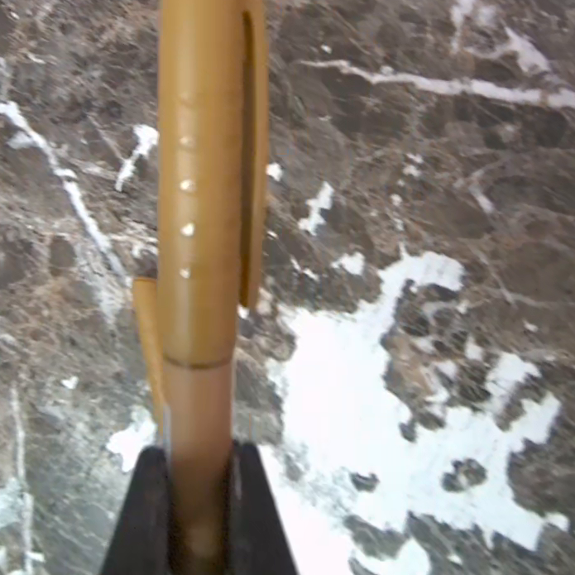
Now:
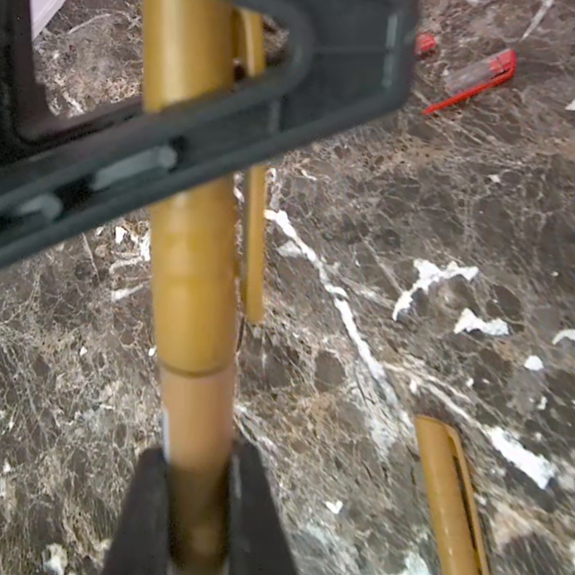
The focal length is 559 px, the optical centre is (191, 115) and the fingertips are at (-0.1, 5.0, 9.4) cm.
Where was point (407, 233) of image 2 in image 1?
[128, 101]
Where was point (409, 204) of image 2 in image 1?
[130, 71]
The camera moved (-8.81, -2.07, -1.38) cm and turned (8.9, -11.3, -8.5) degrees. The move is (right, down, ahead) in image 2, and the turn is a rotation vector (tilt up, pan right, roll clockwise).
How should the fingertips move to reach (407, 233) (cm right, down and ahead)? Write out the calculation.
Same point in image 1: (128, 101)
Lens distortion: small
With the camera's turn undone = (128, 101) rotated by (-8.9, 11.3, 8.5) degrees = (235, 187)
Shift in x = 235 - 407 = -172 px
Pixels from centre = 235 - 191 = 44 px
Depth = (focal length * move right - pixels from centre * move ahead) / shift = (559 * (-8.81) - 44 * (-1.38)) / (-172) = (-4924.79 - (-60.72)) / (-172) = -4864.07 / (-172) = 28.3 cm
Right of the camera ≈ 11.0 cm
Down from the camera ≈ 5.6 cm
From the fingertips = (right, down, depth) - fingertips = (11.0, 5.6, 28.3) - (-0.1, 5.0, 9.4) = (11.1, 0.6, 18.9) cm
Between the fingers? no
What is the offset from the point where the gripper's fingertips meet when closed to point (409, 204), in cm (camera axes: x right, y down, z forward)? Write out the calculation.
Same point in image 1: (130, 71)
Lens distortion: small
With the camera's turn undone = (130, 71) rotated by (-8.9, 11.3, 8.5) degrees = (241, 158)
Shift in x = 241 - 409 = -168 px
Pixels from centre = 241 - 191 = 50 px
Depth = (focal length * move right - pixels from centre * move ahead) / shift = (559 * (-8.81) - 50 * (-1.38)) / (-168) = (-4924.79 - (-69)) / (-168) = -4855.79 / (-168) = 28.9 cm
Right of the camera ≈ 11.3 cm
Down from the camera ≈ 4.3 cm
From the fingertips = (right, down, depth) - fingertips = (11.3, 4.3, 28.9) - (-0.1, 5.0, 9.4) = (11.4, -0.7, 19.5) cm
Between the fingers? no
